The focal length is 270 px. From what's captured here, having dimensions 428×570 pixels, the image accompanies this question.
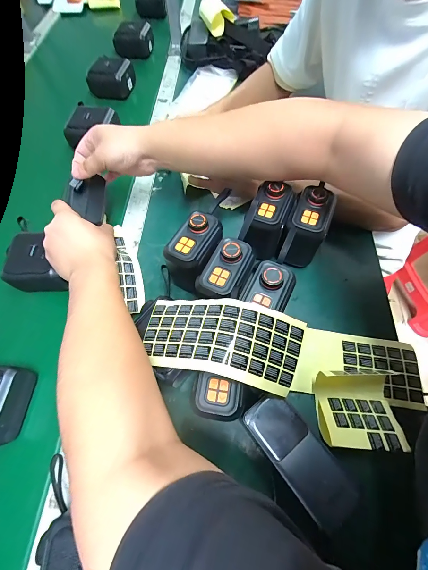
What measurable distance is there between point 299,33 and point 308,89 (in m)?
0.095

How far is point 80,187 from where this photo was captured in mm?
385

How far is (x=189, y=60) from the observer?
2.244 ft

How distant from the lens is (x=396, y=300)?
1168mm

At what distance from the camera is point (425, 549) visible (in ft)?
0.625

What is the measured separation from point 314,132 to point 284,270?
0.153m

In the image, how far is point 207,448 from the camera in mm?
328

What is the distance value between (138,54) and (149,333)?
821 mm

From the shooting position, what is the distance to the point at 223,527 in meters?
0.131

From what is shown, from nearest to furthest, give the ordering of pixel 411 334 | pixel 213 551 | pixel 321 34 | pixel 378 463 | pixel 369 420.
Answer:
pixel 213 551
pixel 378 463
pixel 369 420
pixel 321 34
pixel 411 334

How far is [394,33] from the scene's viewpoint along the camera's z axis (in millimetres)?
348

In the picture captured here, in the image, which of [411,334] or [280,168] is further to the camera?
[411,334]

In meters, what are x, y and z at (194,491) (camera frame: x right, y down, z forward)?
(-0.011, 0.115, 0.148)

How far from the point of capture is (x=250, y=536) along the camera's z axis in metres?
0.128

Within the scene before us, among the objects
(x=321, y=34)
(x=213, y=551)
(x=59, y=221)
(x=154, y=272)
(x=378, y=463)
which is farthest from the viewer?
(x=321, y=34)

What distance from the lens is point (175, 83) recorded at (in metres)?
0.676

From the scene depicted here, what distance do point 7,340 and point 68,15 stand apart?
1.147 metres

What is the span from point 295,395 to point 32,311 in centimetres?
40.4

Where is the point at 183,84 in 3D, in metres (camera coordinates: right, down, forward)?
(-0.078, -0.508, 0.677)

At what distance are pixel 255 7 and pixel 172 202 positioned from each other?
2.372ft

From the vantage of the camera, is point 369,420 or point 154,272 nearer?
point 369,420

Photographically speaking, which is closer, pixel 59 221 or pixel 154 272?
pixel 59 221

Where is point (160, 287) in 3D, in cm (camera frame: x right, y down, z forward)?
(-8.6, 0.4, 43.1)
